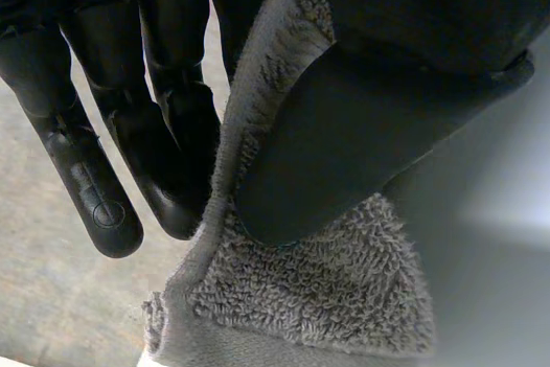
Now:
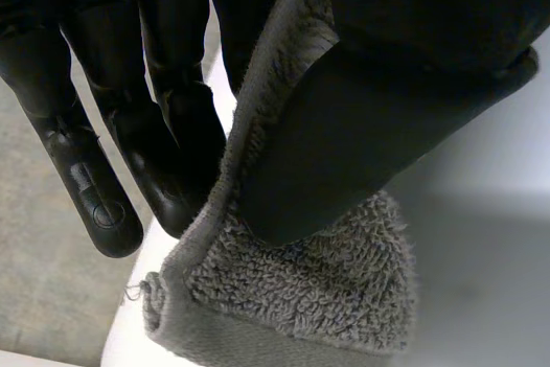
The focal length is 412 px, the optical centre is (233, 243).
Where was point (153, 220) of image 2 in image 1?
hidden
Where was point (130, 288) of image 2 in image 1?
hidden
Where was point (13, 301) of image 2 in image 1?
[42, 311]
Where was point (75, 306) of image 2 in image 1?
[108, 323]
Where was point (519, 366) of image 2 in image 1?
out of view
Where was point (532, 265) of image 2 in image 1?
out of view
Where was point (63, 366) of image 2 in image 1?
out of view
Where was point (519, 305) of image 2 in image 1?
out of view
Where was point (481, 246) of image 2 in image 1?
out of view
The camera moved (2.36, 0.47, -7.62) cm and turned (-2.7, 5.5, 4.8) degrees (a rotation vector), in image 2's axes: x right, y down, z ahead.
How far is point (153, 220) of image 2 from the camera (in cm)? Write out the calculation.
Same point in image 1: hidden, so can't triangulate
Estimated depth ≈ 70.7 cm
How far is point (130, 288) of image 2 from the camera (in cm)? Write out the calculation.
Same point in image 1: hidden, so can't triangulate
Estimated depth ≈ 69.4 cm
